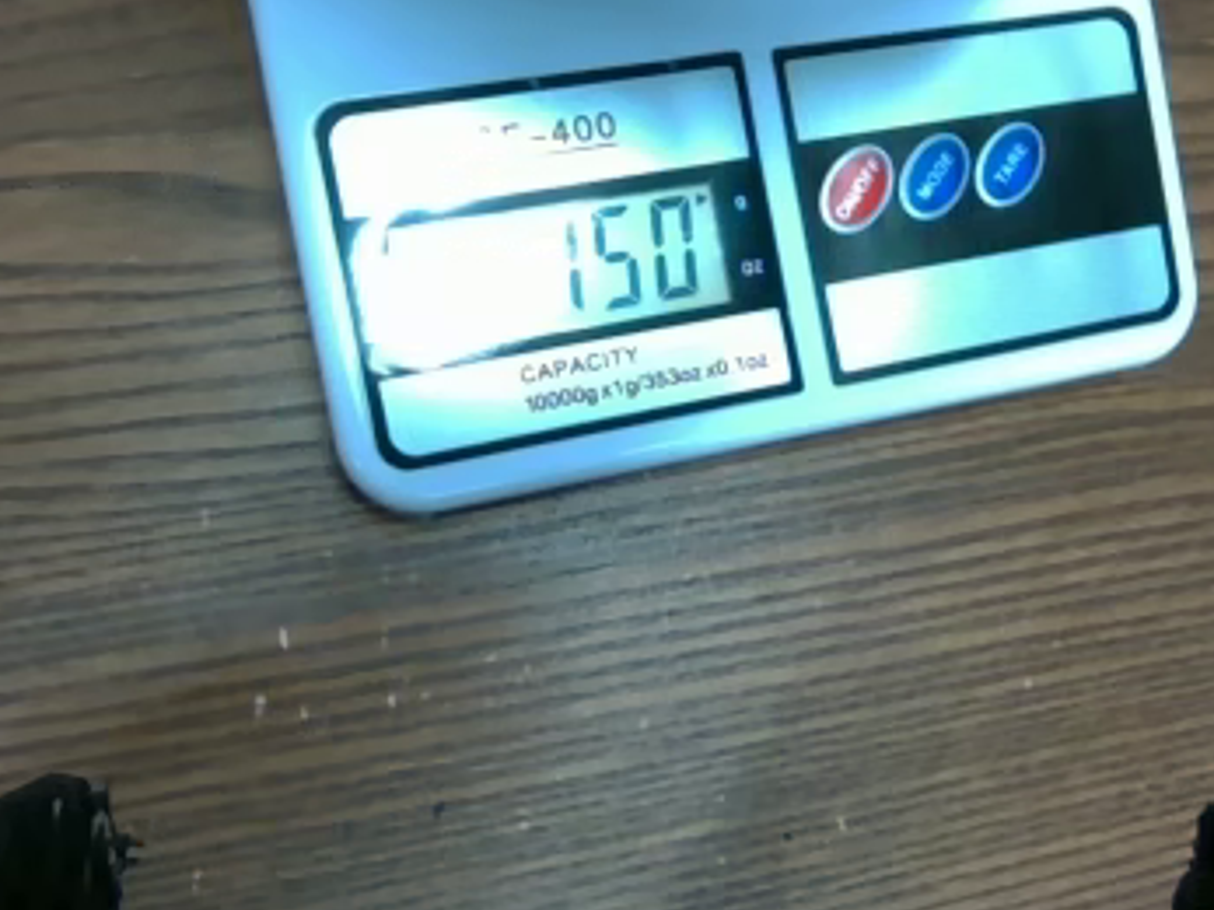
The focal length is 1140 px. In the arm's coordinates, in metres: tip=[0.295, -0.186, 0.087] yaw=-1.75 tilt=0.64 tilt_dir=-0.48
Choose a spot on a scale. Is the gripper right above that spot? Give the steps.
Scale: pixel (949, 337)
Spot straight below the gripper: (545, 732)
Error right in the image ≈ 0.065 m
Error up in the image ≈ 0.066 m
Image right, in the arm's axes = (cos(yaw), sin(yaw)) = (cos(-1.75), sin(-1.75)) = (-0.178, -0.984)
Image up, in the arm's axes = (-sin(yaw), cos(yaw)) = (0.984, -0.178)
Move = error right × image right + error up × image up = 0.065 × (-0.178, -0.984) + 0.066 × (0.984, -0.178) = (0.053, -0.076) m
New position = tip + move = (0.295, -0.186) + (0.053, -0.076) = (0.348, -0.262) m
Length of the move = √(0.053² + (-0.076)²) = 0.093 m
Lined up (within 0.02 m)? 0.093 ≥ 0.02, so no
